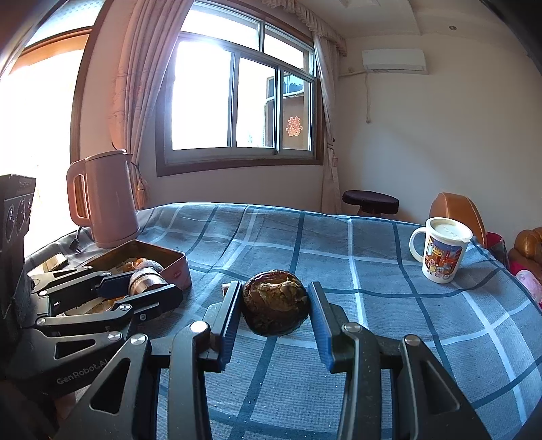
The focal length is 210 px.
How much jaw opening does the brown fruit near <275, 300> require?
=> Close to 0.036m.
Okay, the printed white mug versus the pink kettle: which one's closer to the camera?
=> The printed white mug is closer.
